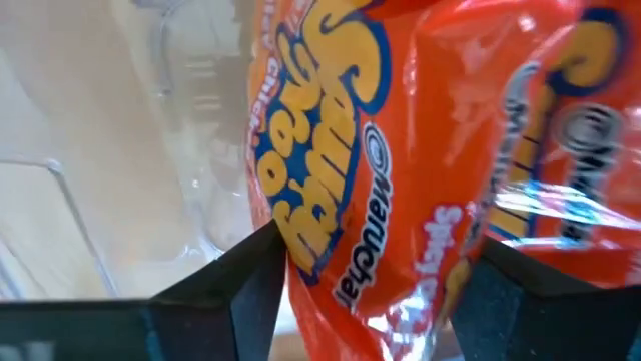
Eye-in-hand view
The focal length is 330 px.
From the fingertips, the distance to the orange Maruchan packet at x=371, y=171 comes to 0.045m.
